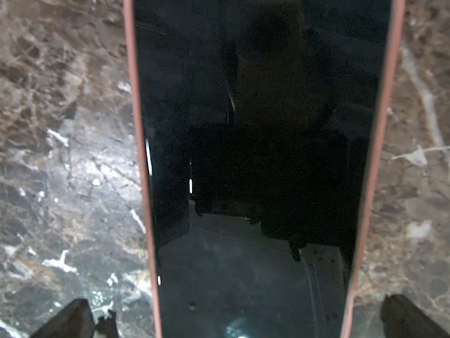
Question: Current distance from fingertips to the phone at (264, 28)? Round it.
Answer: approximately 8 centimetres

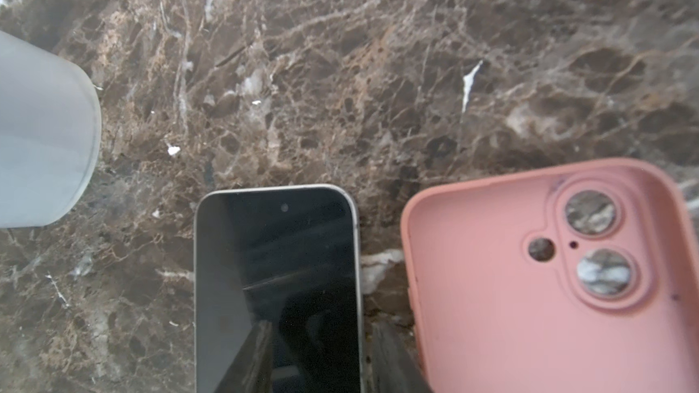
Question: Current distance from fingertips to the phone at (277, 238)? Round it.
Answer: approximately 4 centimetres

